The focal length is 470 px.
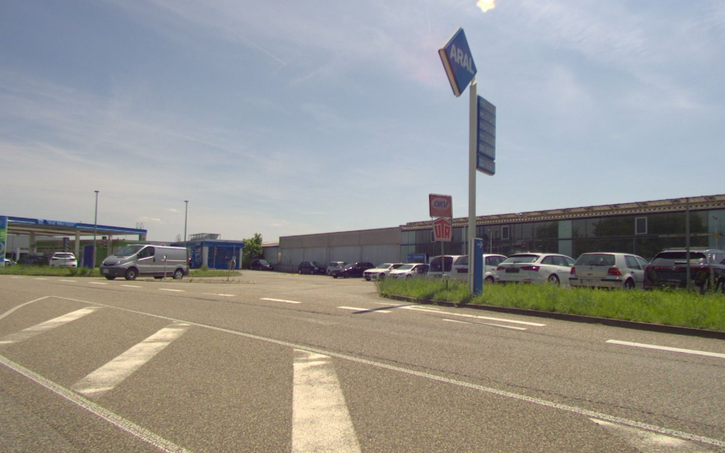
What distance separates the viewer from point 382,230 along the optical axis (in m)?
45.5

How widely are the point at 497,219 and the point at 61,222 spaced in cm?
5169

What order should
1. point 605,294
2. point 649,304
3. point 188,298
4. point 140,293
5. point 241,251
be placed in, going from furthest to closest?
point 241,251 > point 140,293 > point 188,298 > point 605,294 > point 649,304

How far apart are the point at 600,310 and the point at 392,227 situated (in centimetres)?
3545

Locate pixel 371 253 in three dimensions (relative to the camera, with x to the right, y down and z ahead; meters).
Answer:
(0.94, 2.67, 46.80)

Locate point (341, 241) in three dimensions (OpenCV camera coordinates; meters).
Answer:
(-2.24, 1.57, 50.96)

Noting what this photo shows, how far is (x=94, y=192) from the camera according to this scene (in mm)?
36556

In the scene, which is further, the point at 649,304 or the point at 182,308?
the point at 182,308

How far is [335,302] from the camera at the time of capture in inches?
453

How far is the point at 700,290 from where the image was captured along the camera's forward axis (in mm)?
10598

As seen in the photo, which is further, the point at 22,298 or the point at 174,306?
the point at 22,298

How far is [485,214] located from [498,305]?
27.3 m

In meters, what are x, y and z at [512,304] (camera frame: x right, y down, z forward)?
(3.25, 1.64, 10.03)

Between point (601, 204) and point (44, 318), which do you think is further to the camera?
point (601, 204)

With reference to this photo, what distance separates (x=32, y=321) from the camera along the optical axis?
897 cm

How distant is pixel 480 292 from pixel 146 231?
216 ft

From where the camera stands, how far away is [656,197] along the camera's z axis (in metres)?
26.8

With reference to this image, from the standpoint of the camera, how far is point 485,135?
15302 millimetres

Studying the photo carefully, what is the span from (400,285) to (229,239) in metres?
53.3

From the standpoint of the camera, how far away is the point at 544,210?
108ft

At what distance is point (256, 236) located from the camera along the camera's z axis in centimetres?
6761

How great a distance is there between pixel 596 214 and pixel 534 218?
426 cm

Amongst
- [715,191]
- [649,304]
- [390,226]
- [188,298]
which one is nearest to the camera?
[649,304]
